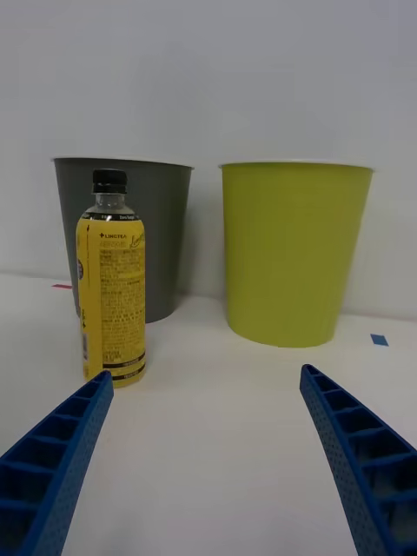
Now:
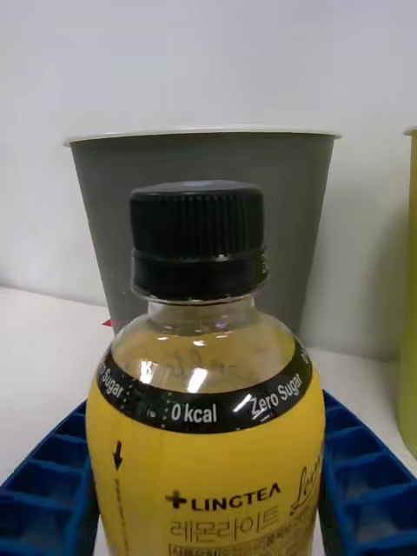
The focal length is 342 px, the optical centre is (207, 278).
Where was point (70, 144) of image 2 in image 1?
[54, 160]
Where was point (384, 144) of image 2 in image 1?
hidden
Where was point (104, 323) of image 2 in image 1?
[55, 285]
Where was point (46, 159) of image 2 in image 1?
[14, 168]
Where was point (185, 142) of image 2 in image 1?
[115, 162]
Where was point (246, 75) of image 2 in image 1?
[153, 130]
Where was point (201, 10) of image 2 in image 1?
[128, 93]
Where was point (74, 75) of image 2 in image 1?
[42, 116]
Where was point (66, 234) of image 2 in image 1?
[24, 223]
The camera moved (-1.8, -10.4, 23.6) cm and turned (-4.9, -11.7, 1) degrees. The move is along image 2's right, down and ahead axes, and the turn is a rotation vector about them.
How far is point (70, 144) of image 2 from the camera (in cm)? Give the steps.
Same point in image 1: (54, 160)
Lens distortion: small
Corrected for the turn = (54, 160) rotated by (4.9, 11.7, -1) degrees = (126, 137)
Disparity in x = 126 - 70 = 56 px
Pixels from centre = 126 - 207 = -81 px
Depth = (focal length * move right - pixels from centre * move ahead) / disparity = (342 * (-1.8) - (-81) * 23.6) / 56 = (-615.6 - (-1911.6)) / 56 = 1296 / 56 = 23.1 cm
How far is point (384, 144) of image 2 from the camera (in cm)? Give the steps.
Same point in image 1: hidden, so can't triangulate
Estimated depth ≈ 30.6 cm
